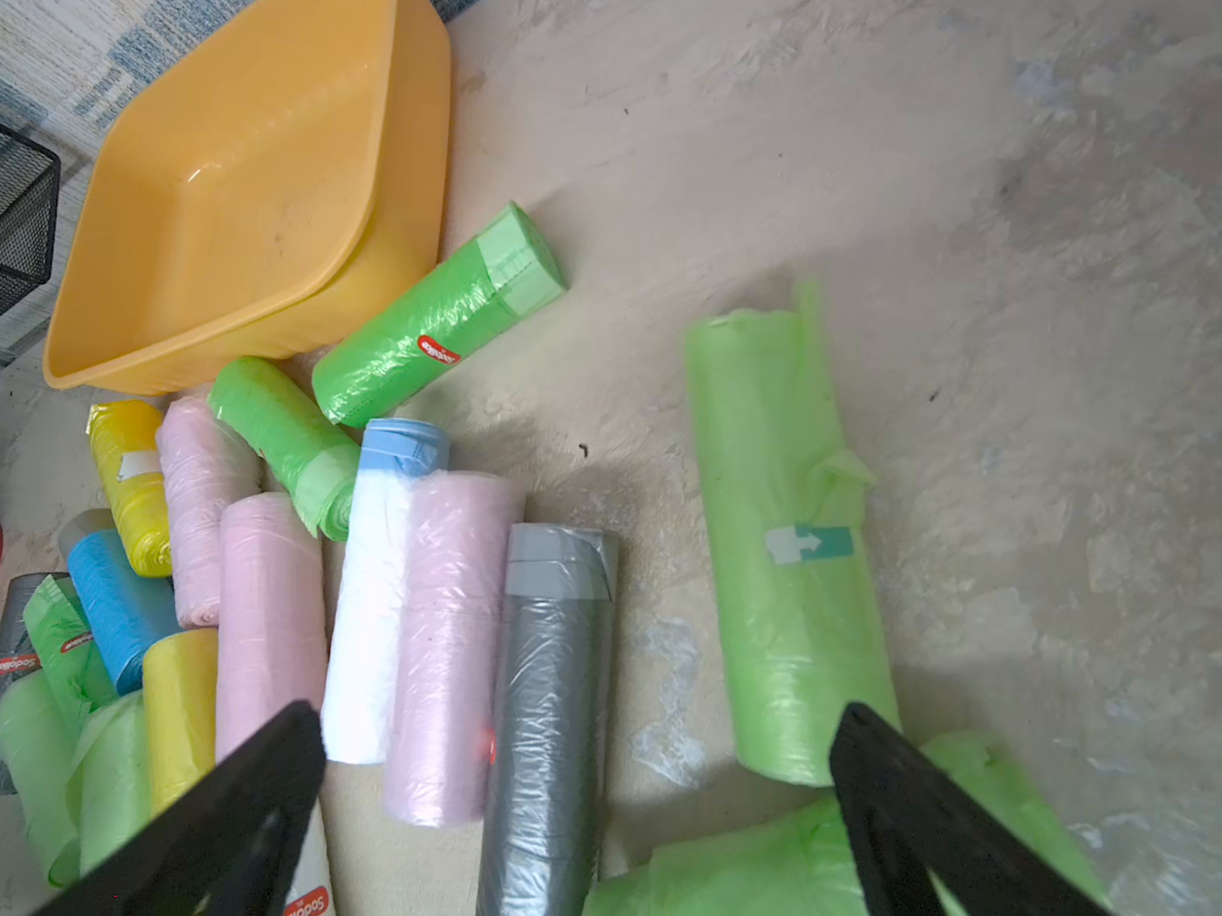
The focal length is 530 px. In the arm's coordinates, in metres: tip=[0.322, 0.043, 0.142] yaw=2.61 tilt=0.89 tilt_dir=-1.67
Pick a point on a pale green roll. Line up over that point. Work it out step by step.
Pale green roll: pixel (794, 549)
Where the gripper would land: (732, 686)
Gap right in the image ≈ 0.033 m
Gap up in the image ≈ 0.041 m
Image right, in the arm's axes = (cos(yaw), sin(yaw)) = (cos(2.61), sin(2.61)) = (-0.862, 0.507)
Image up, in the arm's axes = (-sin(yaw), cos(yaw)) = (-0.507, -0.862)
Move = gap right × image right + gap up × image up = 0.033 × (-0.862, 0.507) + 0.041 × (-0.507, -0.862) = (-0.049, -0.019) m
Goal = tip + move = (0.322, 0.043) + (-0.049, -0.019) = (0.273, 0.024) m
Length of the move = √((-0.049)² + (-0.019)²) = 0.053 m
Lined up before the move (within 0.02 m)? 0.053 ≥ 0.02, so no
